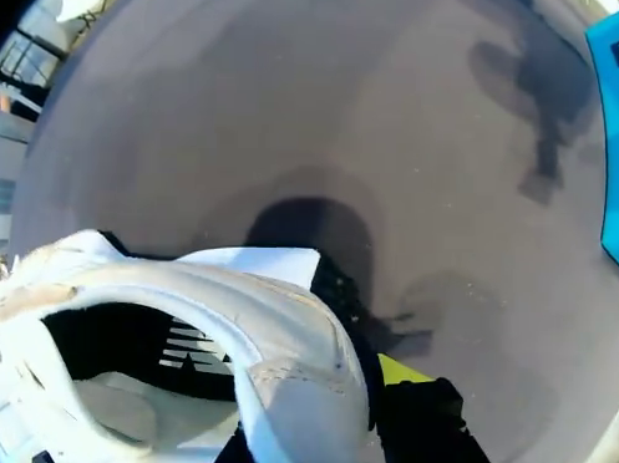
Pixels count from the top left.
### Tell me how far into the scene the spot at column 455, row 385 sits, measured from the camera. (Unit: meters)
0.133 m.

### The spot at column 480, row 356 is less than 0.07 m from camera, true? Write 1 for yes and 0 for no.
0

### The spot at column 568, row 233 is how far from the camera (meters)?
0.130 m.

